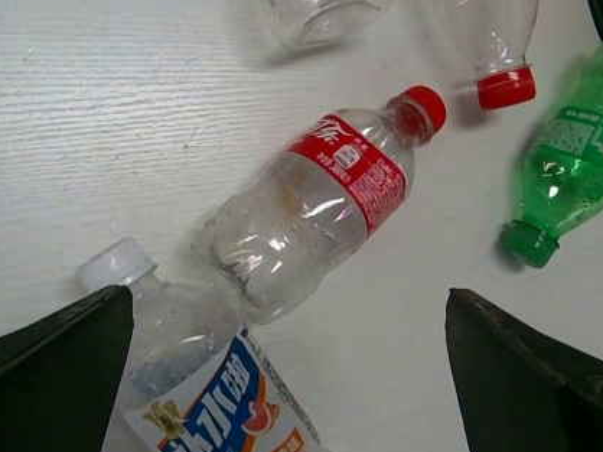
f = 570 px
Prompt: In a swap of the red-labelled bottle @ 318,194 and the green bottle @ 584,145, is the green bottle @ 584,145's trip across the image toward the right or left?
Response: left

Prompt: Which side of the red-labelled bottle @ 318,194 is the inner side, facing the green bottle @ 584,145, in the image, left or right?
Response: right

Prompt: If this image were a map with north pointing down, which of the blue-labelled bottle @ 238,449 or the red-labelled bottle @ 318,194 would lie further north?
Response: the blue-labelled bottle

